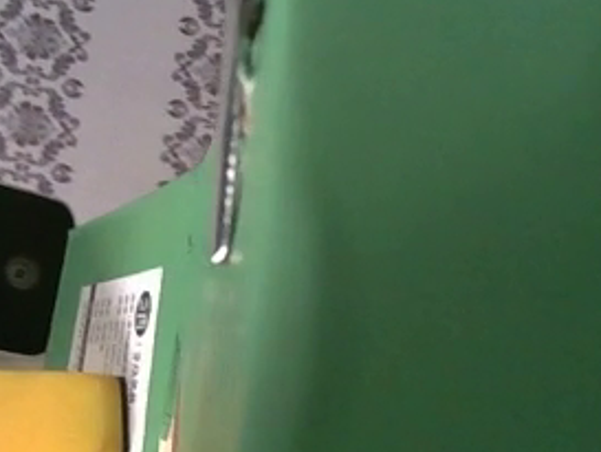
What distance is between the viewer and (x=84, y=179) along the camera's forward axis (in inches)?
24.60

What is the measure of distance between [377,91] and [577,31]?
0.042 ft

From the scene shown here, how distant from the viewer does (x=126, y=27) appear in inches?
24.84

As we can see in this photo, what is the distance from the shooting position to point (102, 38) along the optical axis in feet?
2.049

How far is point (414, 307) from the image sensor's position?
0.165ft

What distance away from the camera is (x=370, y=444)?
0.159 feet

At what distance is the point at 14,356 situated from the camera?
209mm

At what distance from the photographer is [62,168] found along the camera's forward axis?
0.618 m

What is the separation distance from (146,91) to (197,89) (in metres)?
0.038

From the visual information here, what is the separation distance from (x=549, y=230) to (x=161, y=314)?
0.079 meters

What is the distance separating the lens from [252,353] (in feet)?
0.162

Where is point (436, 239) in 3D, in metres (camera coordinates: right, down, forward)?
(0.008, 0.001, 0.051)

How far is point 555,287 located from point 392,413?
1.2 centimetres

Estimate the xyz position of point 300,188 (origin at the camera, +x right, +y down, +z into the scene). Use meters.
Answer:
(0.000, -0.002, 0.051)

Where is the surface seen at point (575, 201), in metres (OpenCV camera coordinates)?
(0.016, -0.001, 0.052)

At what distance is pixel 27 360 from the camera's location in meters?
0.211
